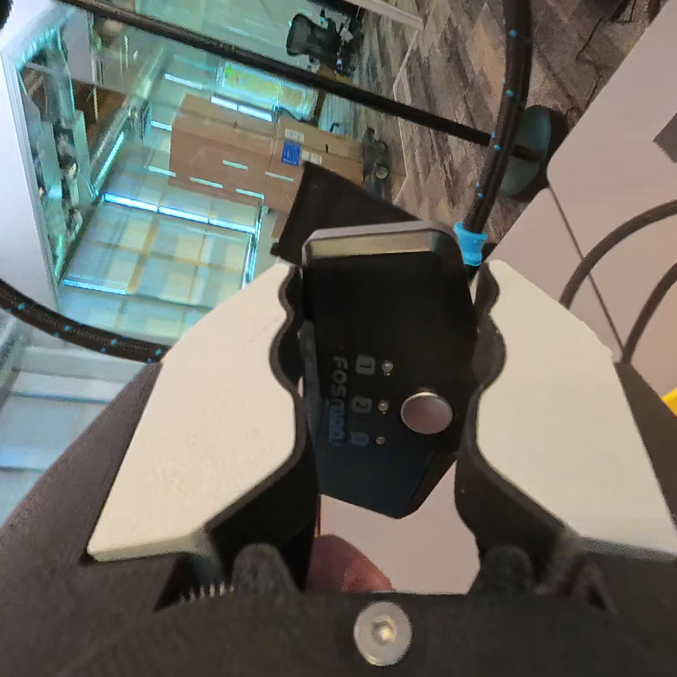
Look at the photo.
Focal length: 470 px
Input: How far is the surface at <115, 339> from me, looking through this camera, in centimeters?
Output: 14.7 cm
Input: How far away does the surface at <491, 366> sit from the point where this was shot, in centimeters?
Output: 9.2 cm
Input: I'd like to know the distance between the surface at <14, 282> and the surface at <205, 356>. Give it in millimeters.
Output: 4800 mm
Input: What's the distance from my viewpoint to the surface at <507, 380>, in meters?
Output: 0.084 m
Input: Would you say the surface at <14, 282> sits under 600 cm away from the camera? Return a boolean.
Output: True
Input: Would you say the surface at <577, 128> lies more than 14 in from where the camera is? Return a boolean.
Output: True
